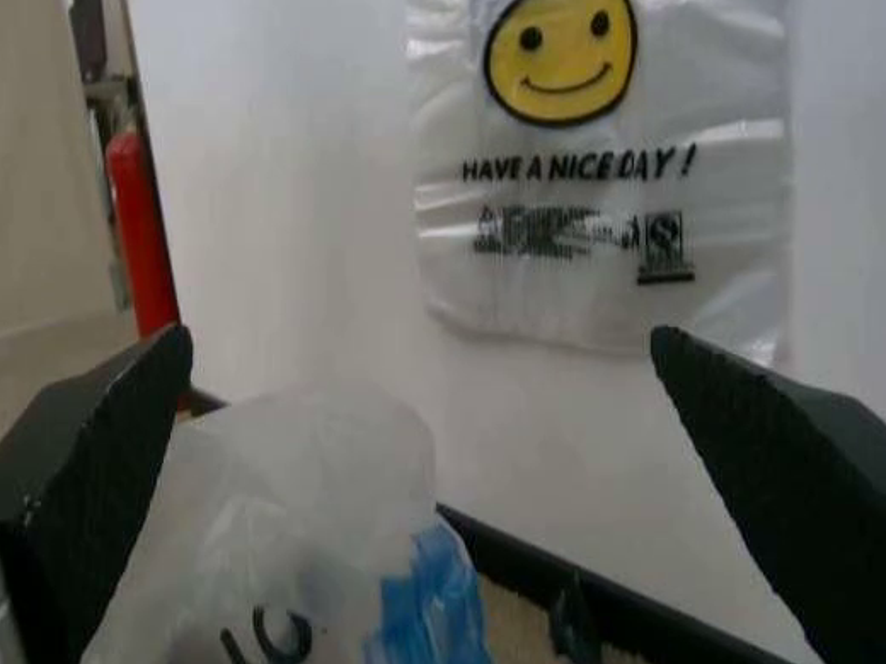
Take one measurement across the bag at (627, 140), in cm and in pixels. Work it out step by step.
True span ≈ 29.0 cm
Opposite edges: (418, 140), (788, 140)
Apparent span = 788 - 418 = 370 px
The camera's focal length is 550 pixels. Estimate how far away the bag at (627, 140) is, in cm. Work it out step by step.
Depth = focal length · true span / apparent span = 550 · 29.0 / 370 = 43.1 cm
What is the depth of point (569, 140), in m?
0.44
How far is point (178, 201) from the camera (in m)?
0.98
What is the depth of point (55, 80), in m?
1.90
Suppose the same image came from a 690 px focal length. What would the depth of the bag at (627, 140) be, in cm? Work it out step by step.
Depth = focal length · true span / apparent span = 690 · 29.0 / 370 = 54.1 cm
